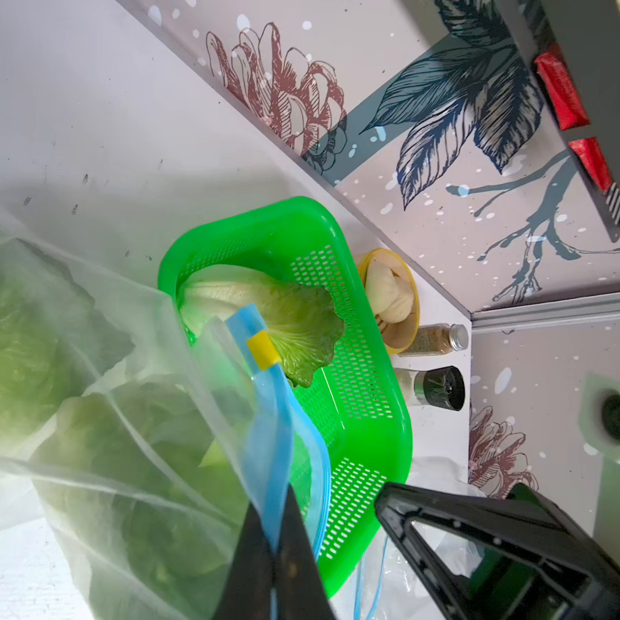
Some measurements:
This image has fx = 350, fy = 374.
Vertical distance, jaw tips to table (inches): 11.7
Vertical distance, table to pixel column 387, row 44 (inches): 6.9
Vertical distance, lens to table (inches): 14.9
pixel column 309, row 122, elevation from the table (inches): 1.2
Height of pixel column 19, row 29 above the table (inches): 0.0
